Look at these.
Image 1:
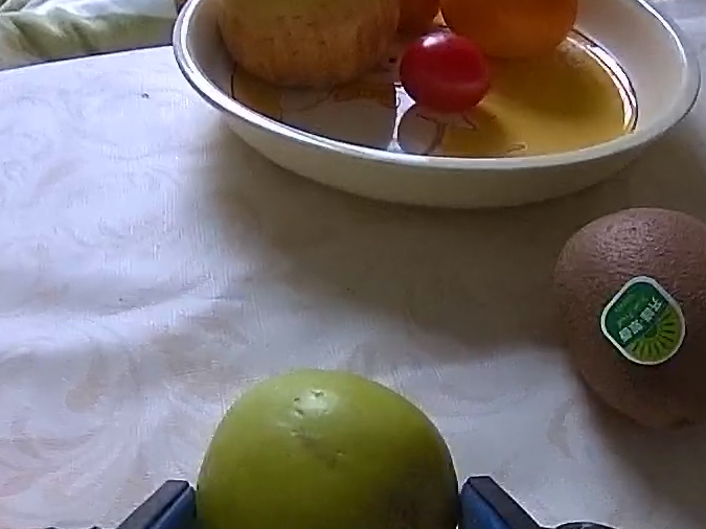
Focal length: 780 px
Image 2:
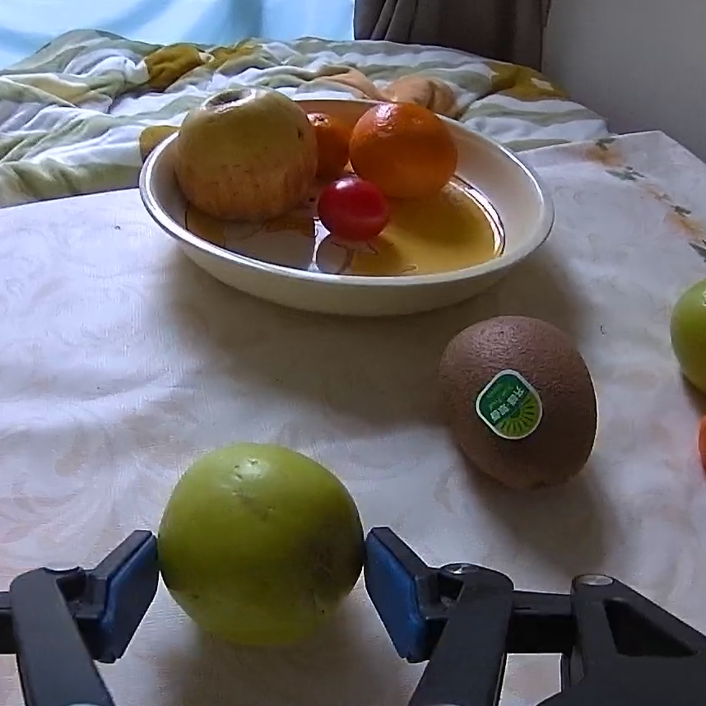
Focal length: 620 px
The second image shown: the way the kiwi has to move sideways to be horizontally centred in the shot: left.
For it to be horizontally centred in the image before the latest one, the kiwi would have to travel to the left.
